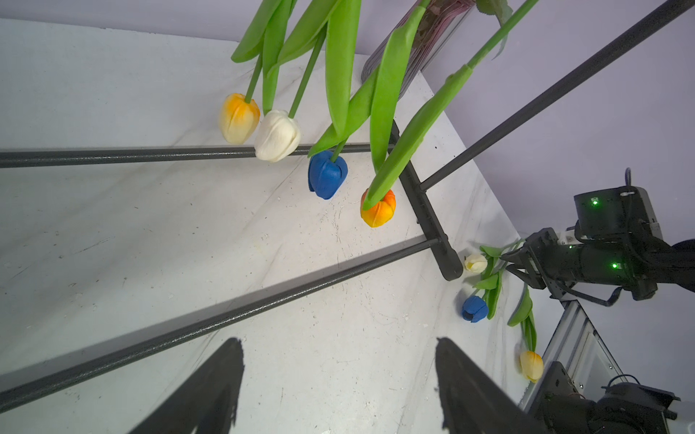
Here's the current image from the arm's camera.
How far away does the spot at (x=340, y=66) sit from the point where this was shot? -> Its depth is about 16 cm.
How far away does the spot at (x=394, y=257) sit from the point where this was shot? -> Its depth is about 38 cm.
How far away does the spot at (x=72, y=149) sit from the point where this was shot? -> Its depth is about 25 cm.
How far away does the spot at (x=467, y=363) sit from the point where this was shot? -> Its depth is about 8 cm.
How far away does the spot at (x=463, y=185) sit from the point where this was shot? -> Its depth is about 57 cm.
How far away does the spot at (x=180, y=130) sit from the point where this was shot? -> Its depth is about 31 cm.
